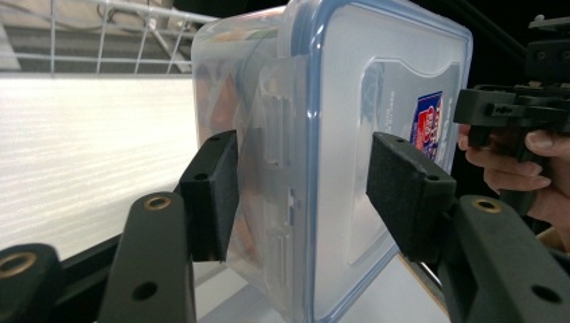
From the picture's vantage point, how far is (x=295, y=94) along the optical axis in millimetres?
96

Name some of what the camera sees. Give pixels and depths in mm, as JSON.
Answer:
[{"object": "container", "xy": [348, 121], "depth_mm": 121}]

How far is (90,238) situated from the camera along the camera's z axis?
0.990ft

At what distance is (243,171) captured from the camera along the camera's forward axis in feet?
0.43

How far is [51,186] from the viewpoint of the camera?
12.28 inches

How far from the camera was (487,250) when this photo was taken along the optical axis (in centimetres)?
5.7

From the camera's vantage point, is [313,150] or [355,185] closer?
[313,150]

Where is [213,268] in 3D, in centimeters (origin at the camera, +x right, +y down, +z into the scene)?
(-8.7, 12.9, 35.3)

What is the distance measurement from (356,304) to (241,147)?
15.76 inches

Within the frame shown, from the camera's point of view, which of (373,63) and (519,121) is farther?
(519,121)

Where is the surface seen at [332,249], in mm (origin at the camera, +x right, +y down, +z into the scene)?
(23, 42, 139)

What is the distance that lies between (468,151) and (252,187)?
0.23 meters

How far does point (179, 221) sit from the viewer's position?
69 millimetres

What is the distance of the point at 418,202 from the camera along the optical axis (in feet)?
0.26

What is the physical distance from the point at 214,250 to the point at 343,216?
0.240ft

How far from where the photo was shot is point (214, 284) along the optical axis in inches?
13.43

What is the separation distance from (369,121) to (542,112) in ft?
0.47

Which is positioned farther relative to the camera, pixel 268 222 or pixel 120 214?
pixel 120 214
